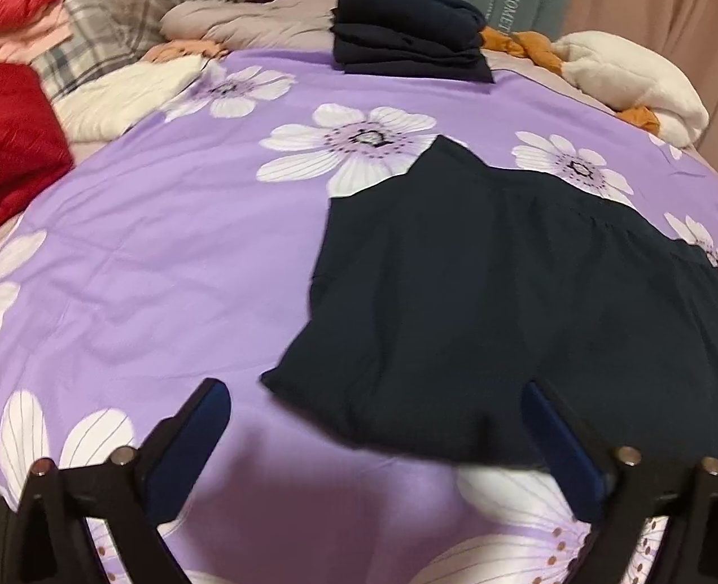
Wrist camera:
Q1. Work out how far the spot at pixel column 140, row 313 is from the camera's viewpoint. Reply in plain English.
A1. The estimated depth of the spot at pixel column 140, row 313 from the camera is 20.8 cm.

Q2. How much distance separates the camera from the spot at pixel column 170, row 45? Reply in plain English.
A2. The spot at pixel column 170, row 45 appears at a camera distance of 57.3 cm.

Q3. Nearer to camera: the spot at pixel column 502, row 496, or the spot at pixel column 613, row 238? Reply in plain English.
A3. Of the spot at pixel column 613, row 238 and the spot at pixel column 502, row 496, the one nearer the lens is the spot at pixel column 502, row 496.

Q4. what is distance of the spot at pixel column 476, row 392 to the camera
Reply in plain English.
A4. The distance from the camera to the spot at pixel column 476, row 392 is 17.0 cm.

